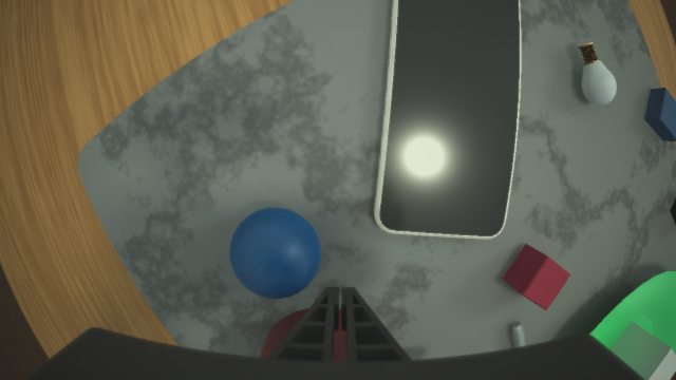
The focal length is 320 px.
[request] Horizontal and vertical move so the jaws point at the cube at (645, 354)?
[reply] Right by 0.240 m, down by 0.086 m.
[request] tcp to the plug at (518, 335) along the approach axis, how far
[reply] 0.039 m.
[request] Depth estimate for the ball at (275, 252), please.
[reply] 0.126 m.
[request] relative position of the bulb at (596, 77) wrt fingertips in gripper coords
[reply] Right by 0.148 m, up by 0.108 m, forward by 0.026 m.
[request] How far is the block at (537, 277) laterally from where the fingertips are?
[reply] Right by 0.106 m.
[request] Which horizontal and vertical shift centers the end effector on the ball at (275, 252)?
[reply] Left by 0.026 m, up by 0.020 m.
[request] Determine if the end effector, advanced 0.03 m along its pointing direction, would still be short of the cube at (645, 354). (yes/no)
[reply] No.
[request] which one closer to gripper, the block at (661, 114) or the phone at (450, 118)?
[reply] The phone.
